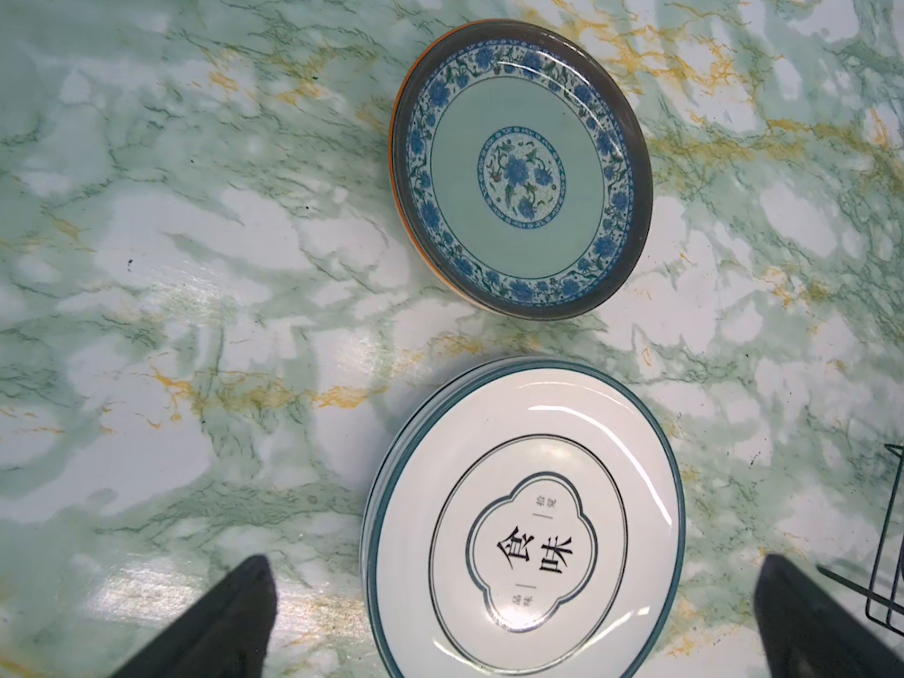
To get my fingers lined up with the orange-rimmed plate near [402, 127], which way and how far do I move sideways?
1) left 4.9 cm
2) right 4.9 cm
1
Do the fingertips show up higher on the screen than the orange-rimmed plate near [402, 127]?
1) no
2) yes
1
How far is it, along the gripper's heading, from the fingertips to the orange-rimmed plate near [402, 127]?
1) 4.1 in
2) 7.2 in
2
